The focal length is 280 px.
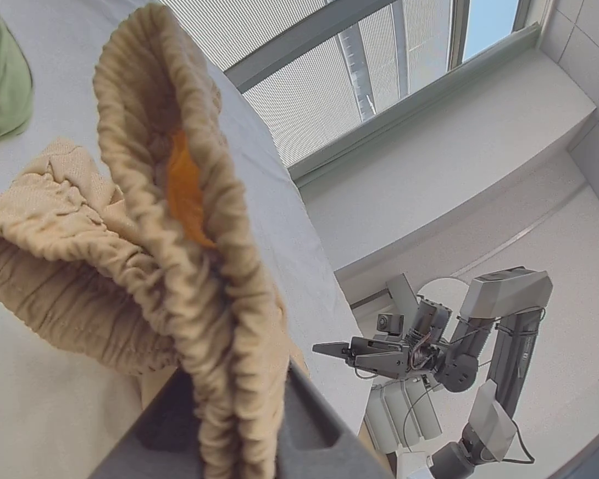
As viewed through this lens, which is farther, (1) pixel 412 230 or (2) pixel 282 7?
(1) pixel 412 230

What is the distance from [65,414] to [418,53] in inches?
93.66

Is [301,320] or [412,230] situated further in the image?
[412,230]

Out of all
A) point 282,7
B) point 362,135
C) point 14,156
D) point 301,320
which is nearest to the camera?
point 14,156

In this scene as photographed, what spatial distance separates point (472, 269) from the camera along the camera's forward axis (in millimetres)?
2593

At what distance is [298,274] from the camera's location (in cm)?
70.7

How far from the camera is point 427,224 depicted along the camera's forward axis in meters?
2.133

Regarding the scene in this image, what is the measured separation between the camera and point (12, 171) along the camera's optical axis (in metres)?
0.131

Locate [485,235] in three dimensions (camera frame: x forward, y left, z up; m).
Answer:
(2.572, -1.775, -0.011)

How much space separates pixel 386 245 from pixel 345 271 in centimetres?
39.9

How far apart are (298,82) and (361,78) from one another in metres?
0.497

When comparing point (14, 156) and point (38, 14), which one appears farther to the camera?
point (38, 14)

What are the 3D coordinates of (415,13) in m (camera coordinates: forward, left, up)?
(1.417, -0.799, 1.339)

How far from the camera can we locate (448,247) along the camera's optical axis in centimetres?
264.7

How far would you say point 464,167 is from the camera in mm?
2032

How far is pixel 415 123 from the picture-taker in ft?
6.954

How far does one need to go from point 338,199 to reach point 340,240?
321 mm

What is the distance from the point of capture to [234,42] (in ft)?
3.899

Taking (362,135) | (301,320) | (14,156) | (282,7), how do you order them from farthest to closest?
(362,135)
(282,7)
(301,320)
(14,156)

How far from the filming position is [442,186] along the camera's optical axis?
2072 millimetres

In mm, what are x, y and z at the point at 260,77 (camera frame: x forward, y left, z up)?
(1340, 180, 848)

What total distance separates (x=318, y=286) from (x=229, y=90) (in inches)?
34.56

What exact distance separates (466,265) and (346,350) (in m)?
2.648
